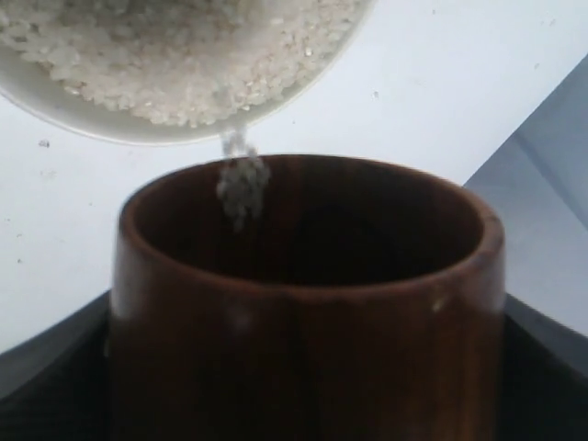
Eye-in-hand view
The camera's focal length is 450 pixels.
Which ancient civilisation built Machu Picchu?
Machu Picchu was built by the Inca.
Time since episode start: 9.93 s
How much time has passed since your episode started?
9.93 s
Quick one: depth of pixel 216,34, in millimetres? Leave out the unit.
144
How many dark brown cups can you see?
Just one
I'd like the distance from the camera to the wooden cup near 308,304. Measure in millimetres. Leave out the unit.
65
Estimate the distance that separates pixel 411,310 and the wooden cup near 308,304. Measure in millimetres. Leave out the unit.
16
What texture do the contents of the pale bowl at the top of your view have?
They look grainy, made up of many tiny whitish grains like rice.
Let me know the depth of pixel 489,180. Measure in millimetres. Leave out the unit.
640
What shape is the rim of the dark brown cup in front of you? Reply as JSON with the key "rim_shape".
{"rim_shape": "round"}
